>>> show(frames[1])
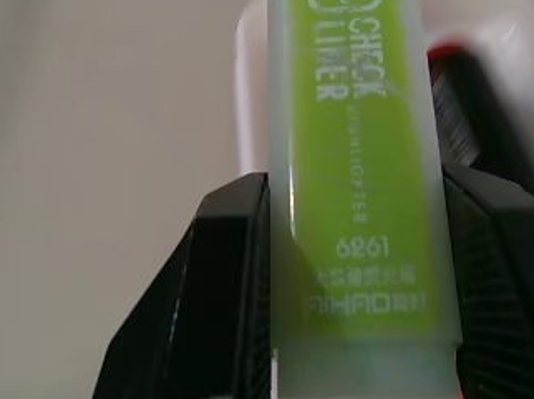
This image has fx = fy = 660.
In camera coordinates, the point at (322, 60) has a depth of 10 cm.
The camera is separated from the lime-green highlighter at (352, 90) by 9 cm.
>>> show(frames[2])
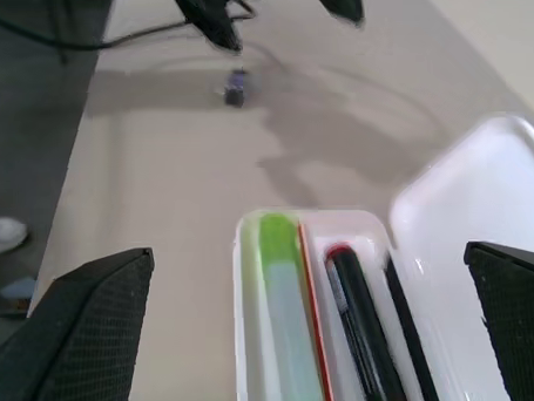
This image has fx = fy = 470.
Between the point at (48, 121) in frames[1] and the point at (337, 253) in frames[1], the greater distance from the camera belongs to the point at (48, 121) in frames[1].
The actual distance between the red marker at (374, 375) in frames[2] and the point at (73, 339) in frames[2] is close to 17 cm.
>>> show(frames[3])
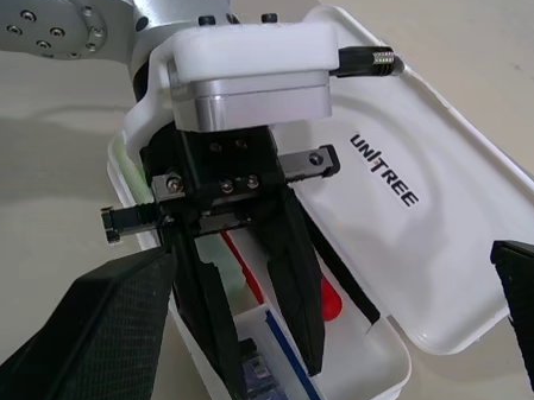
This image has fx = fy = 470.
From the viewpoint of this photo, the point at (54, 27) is 21 cm away.
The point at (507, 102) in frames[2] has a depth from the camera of 43 cm.
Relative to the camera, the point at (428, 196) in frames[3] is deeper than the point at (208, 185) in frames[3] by 7 cm.
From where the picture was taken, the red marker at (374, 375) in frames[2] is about 21 cm away.
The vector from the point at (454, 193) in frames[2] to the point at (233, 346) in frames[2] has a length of 15 cm.
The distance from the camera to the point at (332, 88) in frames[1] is 9 cm.
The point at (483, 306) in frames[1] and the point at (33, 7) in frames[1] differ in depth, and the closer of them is the point at (483, 306) in frames[1].
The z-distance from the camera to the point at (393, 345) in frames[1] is 8 cm.
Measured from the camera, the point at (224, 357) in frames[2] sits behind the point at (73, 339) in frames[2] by 17 cm.
